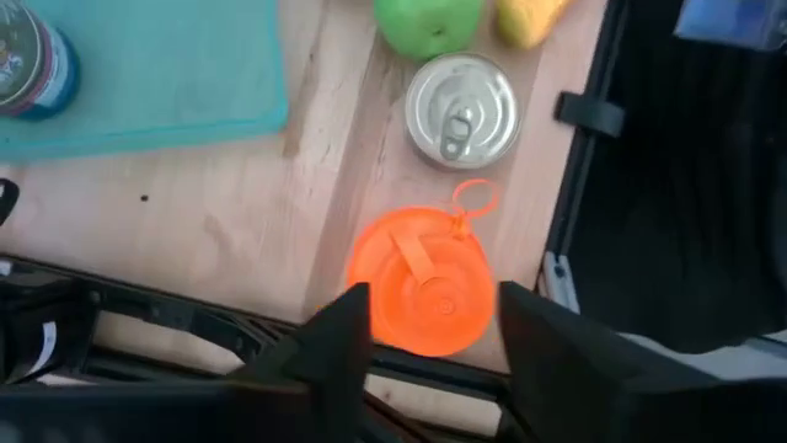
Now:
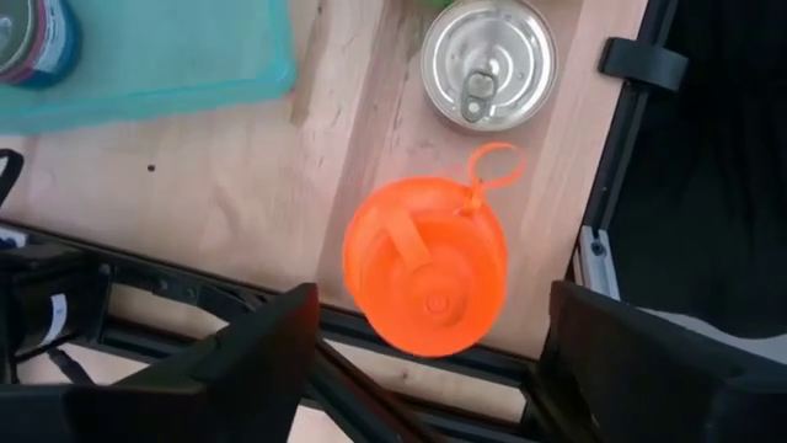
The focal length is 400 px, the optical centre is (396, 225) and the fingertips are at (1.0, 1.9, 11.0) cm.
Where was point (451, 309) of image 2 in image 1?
[456, 314]
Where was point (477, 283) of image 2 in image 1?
[473, 294]
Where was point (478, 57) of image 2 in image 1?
[455, 104]
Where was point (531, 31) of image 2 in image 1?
[499, 85]
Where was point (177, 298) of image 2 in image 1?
[168, 324]
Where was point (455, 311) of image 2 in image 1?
[458, 317]
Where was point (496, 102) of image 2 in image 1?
[470, 144]
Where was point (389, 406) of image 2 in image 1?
[386, 413]
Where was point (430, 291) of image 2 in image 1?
[438, 299]
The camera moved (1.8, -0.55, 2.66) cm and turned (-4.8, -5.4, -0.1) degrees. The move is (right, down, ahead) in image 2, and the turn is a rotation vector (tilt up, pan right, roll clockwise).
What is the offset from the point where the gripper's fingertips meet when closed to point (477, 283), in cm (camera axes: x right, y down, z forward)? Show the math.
In image 1: (473, 294)
Lens distortion: small
Without the rotation = (473, 294) rotated by (4.8, 5.4, 0.1) degrees = (512, 261)
Shift in x = 512 - 477 = 35 px
Pixels from centre = 512 - 396 = 116 px
Depth = (focal length * move right - pixels from centre * move ahead) / shift = (400 * 1.8 - 116 * 2.66) / 35 = (720 - 308.56) / 35 = 411.44 / 35 = 11.8 cm
Right of the camera = (x - centre x) * depth / focal length = (477 - 396) * 11.8 / 400 = 2.4 cm
Down from the camera = (y - centre y) * depth / focal length = (283 - 225) * 11.8 / 400 = 1.7 cm
From the fingertips = (right, down, depth) - fingertips = (2.4, 1.7, 11.8) - (1.0, 1.9, 11.0) = (1.4, -0.2, 0.8) cm
Would the fingertips close on that exact spot? maybe
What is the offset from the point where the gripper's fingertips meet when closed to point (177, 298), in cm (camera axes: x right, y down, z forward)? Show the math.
In image 1: (168, 324)
Lens distortion: small
Without the rotation = (168, 324) rotated by (4.8, 5.4, 0.1) degrees = (219, 285)
Shift in x = 219 - 177 = 42 px
Pixels from centre = 219 - 396 = -177 px
Depth = (focal length * move right - pixels from centre * move ahead) / shift = (400 * 1.8 - (-177) * 2.66) / 42 = (720 - (-470.82)) / 42 = 1190.82 / 42 = 28.4 cm
Right of the camera: about -15.8 cm
Down from the camera: about 5.2 cm
From the fingertips = (right, down, depth) - fingertips = (-15.8, 5.2, 28.4) - (1.0, 1.9, 11.0) = (-16.8, 3.3, 17.4) cm
Would the fingertips close on that exact spot? no
